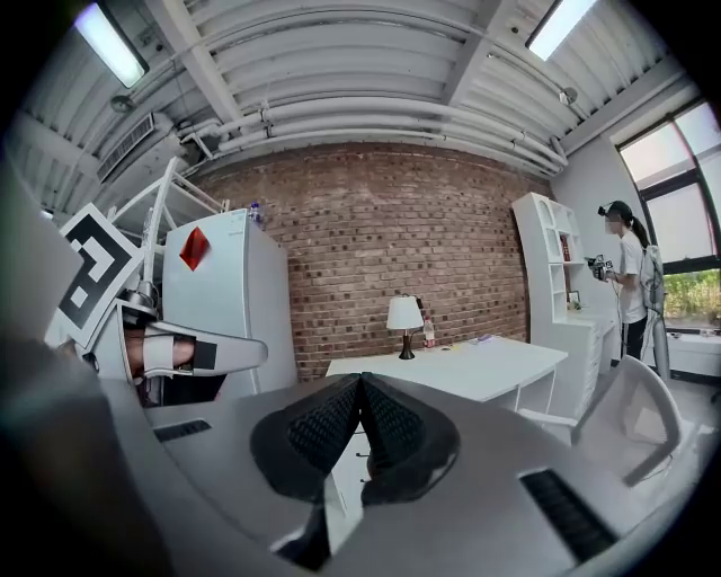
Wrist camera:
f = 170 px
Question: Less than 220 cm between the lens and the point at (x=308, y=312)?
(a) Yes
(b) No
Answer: a

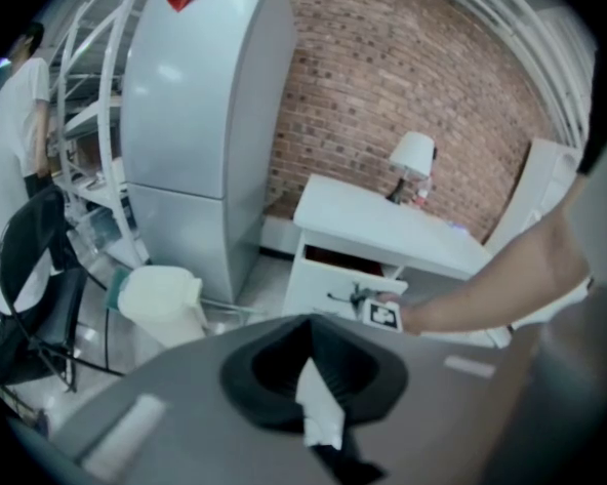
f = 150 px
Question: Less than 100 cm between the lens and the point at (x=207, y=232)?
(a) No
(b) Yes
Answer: b

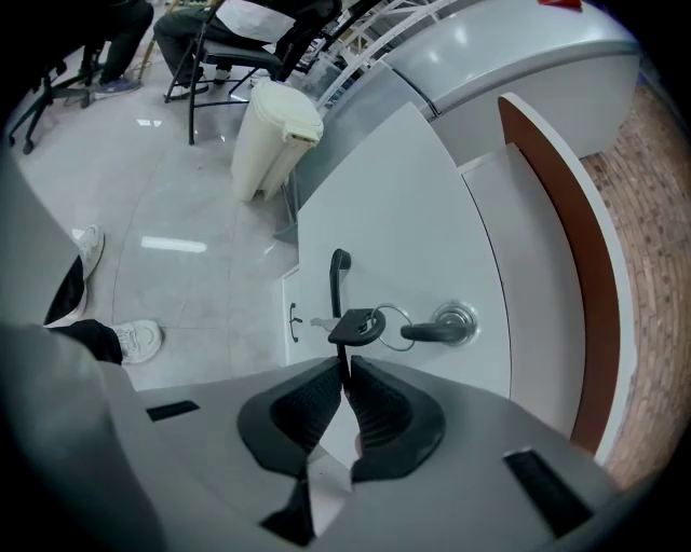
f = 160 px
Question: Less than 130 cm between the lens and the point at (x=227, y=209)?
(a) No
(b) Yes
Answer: b

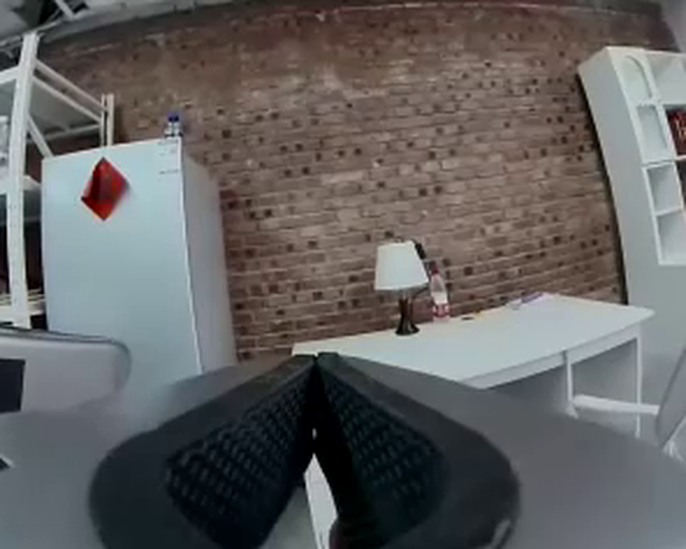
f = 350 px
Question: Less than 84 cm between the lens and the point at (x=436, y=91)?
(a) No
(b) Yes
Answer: a

